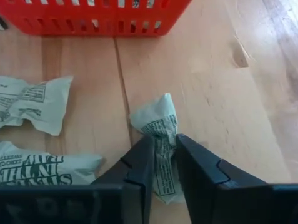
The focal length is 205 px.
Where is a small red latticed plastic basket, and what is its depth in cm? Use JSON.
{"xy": [89, 13], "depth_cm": 10.2}
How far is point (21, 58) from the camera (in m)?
0.117
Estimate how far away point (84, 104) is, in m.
0.113
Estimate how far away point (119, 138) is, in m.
0.110
